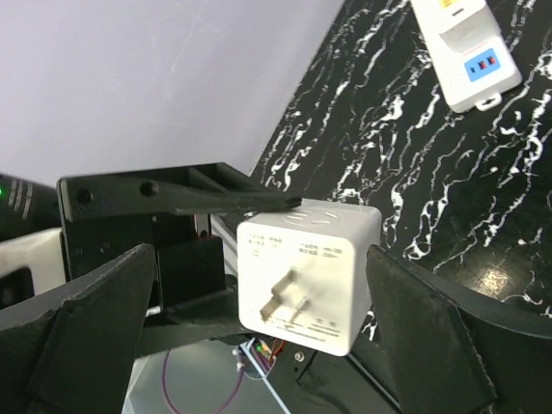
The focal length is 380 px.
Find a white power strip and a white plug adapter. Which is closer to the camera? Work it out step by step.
White power strip: at (475, 67), depth ≈ 45.5 cm
White plug adapter: at (303, 290), depth ≈ 17.7 cm
Compare the depths: 17.7 < 45.5
Closer: white plug adapter
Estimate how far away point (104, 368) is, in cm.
10.3
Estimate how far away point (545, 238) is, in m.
0.382
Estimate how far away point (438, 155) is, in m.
0.491
